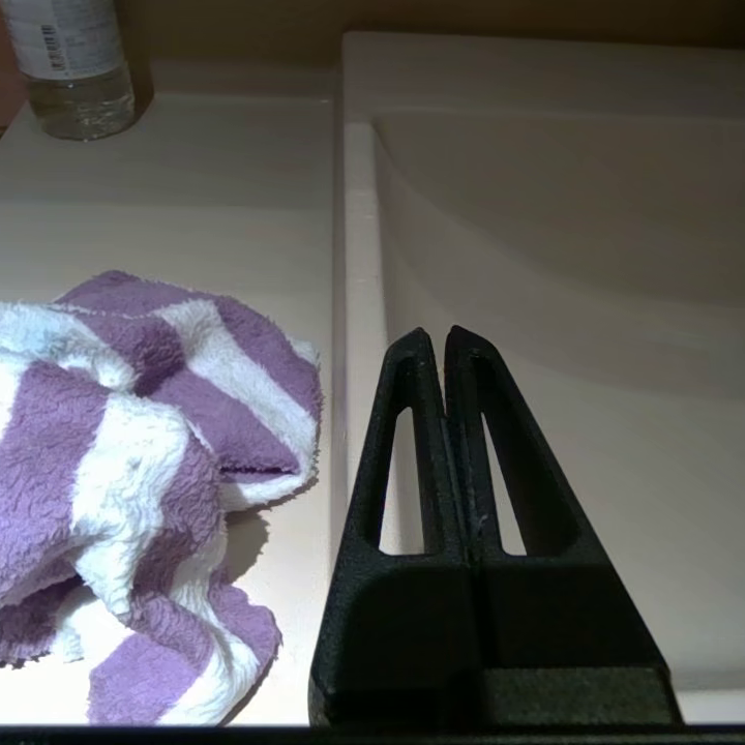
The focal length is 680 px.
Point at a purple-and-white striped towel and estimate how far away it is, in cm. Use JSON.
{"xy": [6, 455], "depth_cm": 18.3}
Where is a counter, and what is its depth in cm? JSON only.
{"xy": [150, 207], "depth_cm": 39.3}
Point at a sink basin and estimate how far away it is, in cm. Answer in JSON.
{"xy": [647, 486], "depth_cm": 33.5}
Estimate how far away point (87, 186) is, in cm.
40.5
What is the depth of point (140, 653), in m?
0.196
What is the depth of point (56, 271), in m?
0.349
